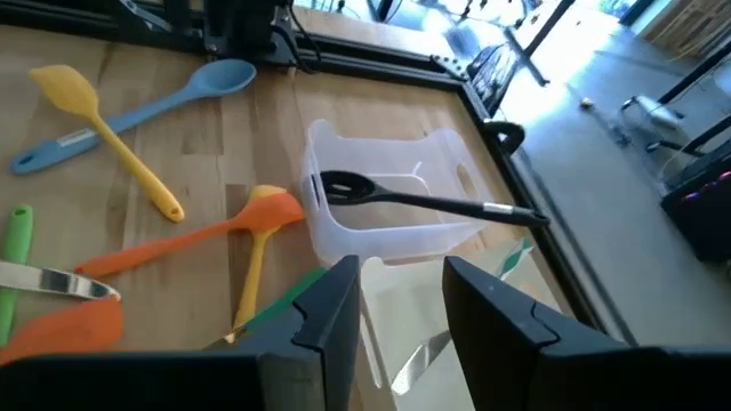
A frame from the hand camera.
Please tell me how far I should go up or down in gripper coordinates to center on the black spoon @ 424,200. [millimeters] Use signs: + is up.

-82

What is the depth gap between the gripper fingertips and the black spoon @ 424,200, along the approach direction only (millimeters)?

288

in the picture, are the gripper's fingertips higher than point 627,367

yes

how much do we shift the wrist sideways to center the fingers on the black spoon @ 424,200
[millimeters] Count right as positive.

+46

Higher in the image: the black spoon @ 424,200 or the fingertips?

the black spoon @ 424,200

